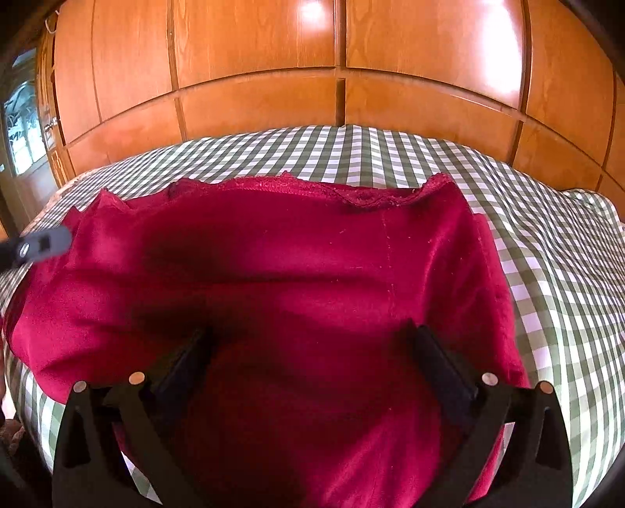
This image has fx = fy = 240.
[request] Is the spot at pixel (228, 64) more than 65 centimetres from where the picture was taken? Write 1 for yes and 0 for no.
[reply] 0
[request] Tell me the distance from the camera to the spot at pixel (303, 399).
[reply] ~9.0 centimetres
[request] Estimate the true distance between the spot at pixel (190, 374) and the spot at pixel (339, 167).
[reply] ~28.7 centimetres
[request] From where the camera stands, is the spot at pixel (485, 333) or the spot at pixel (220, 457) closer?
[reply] The spot at pixel (220, 457)
